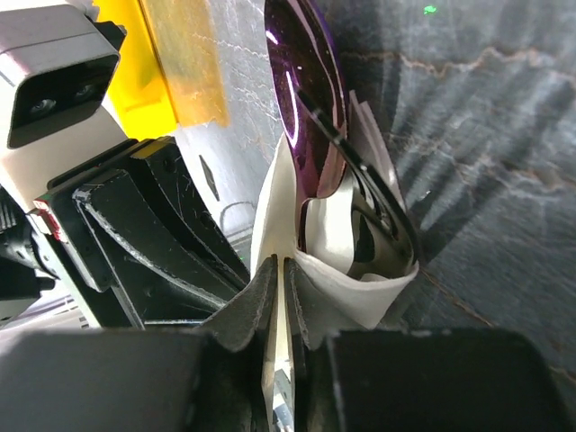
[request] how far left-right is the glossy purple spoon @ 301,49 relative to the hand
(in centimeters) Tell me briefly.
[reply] Just about 0.5 cm to the right.
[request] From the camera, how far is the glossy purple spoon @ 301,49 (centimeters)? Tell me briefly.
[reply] Approximately 8.2 cm.
